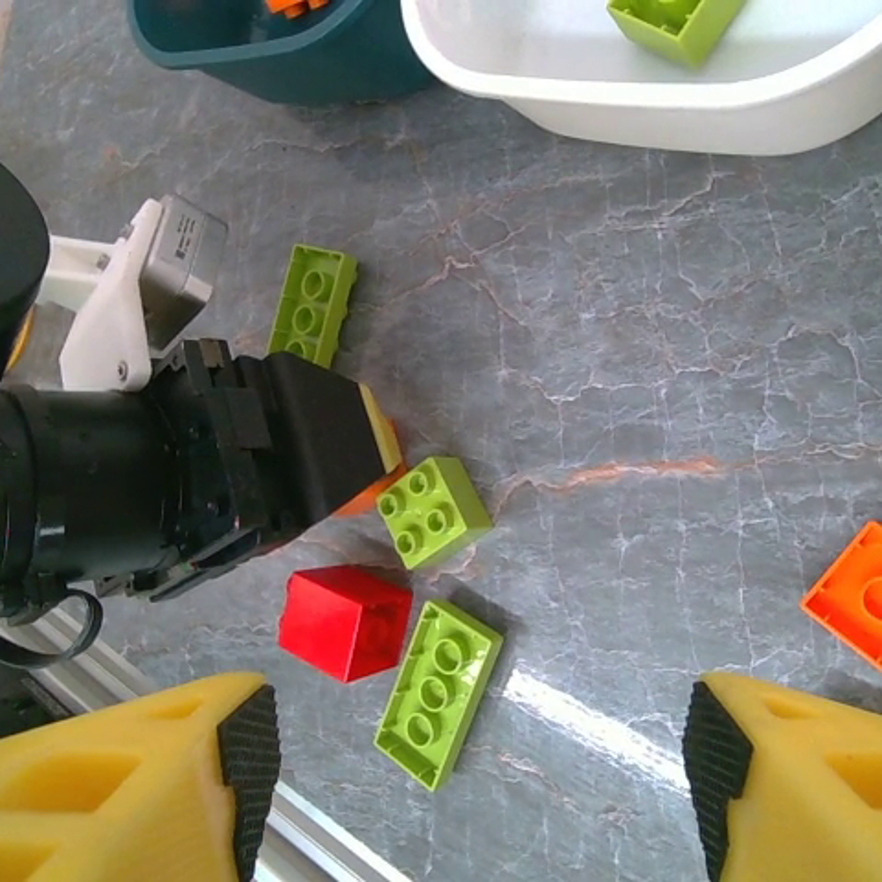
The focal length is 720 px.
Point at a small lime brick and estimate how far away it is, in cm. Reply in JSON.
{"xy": [430, 509], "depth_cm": 26.3}
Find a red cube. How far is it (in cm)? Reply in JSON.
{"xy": [346, 616], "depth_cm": 26.9}
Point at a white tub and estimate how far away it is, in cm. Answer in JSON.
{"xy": [803, 72], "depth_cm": 16.3}
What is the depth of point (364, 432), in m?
0.249
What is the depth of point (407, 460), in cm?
29.7
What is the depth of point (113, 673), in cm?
39.5
